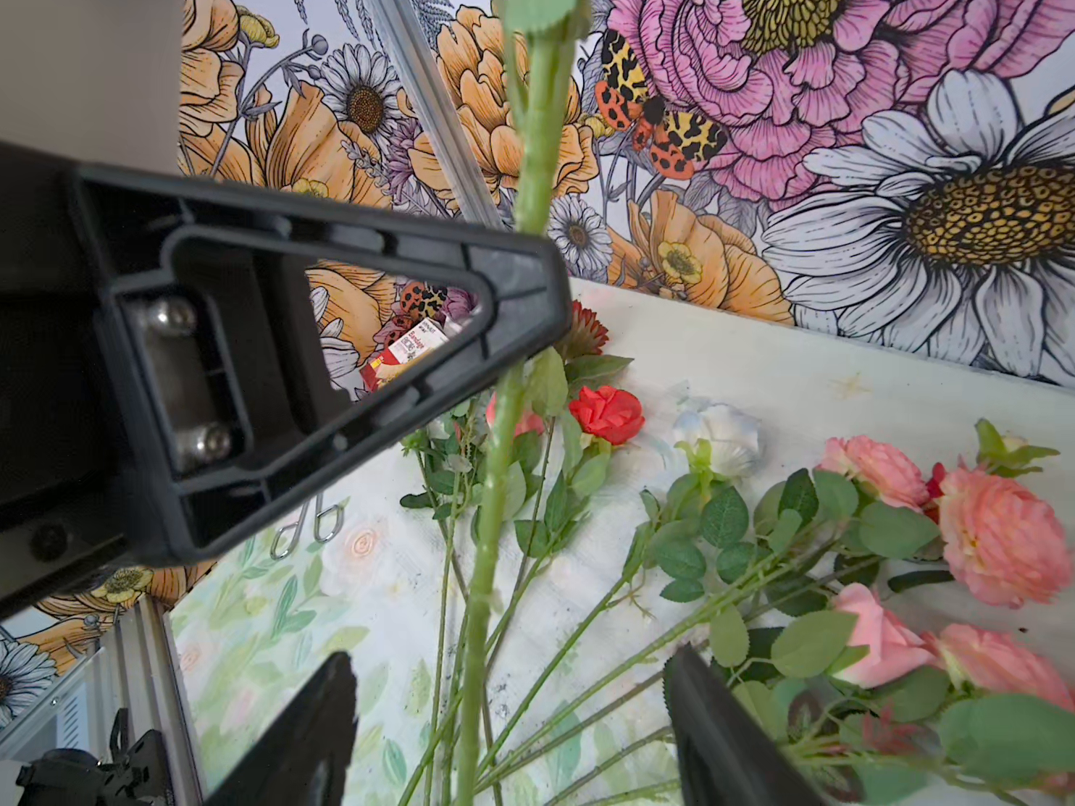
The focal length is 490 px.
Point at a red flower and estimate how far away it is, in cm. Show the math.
Location: (605, 412)
Opposite edges: (577, 398), (641, 427)
Size in pixels = sqrt((641 - 577)^2 + (427 - 398)^2) = 70 px
True size: about 7.0 cm
Distance = focal length * true size / size in pixels = 490 * 7.0 / 70 = 49.0 cm
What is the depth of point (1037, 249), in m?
0.361
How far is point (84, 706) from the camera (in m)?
0.565
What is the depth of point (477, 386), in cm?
8.6
